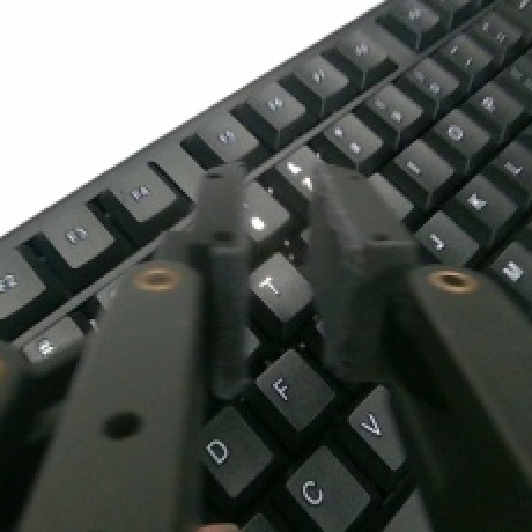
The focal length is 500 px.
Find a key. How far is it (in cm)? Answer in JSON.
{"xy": [294, 399], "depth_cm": 10.8}
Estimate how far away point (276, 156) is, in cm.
14.1
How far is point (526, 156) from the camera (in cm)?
14.5
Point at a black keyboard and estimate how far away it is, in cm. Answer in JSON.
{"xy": [519, 98], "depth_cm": 15.7}
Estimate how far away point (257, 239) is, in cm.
12.3
